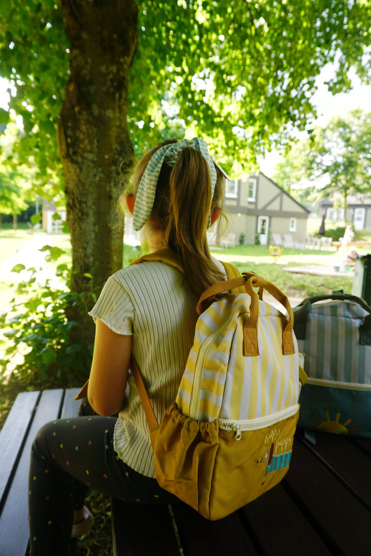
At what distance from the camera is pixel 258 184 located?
48.1 ft

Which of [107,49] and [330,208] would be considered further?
[330,208]

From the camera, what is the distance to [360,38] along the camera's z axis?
137 inches

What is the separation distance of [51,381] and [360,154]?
33.0 feet

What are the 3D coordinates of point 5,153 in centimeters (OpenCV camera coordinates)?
(-163, -113, 325)

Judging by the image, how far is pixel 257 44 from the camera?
3.64 m

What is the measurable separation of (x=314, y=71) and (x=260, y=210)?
11092 millimetres

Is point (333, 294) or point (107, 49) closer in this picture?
point (333, 294)

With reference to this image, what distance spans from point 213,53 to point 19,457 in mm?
3839

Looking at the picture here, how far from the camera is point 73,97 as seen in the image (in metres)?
2.29

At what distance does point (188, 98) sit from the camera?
331cm

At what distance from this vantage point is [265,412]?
86cm

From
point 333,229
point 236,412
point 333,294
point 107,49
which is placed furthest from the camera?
point 333,229

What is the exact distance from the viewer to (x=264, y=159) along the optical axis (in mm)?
4227

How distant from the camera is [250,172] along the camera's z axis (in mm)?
4578

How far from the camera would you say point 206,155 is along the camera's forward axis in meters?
1.02

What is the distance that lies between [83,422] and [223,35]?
3.84 metres

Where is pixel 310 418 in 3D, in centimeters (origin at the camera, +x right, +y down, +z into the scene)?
(48, 54, 136)

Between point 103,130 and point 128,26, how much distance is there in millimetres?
675

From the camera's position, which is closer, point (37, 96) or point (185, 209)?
point (185, 209)

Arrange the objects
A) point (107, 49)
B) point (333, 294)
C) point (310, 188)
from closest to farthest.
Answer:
point (333, 294) < point (107, 49) < point (310, 188)

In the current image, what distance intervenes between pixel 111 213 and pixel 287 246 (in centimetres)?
1149

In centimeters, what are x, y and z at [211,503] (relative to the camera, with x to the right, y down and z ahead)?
(6, 50, 79)
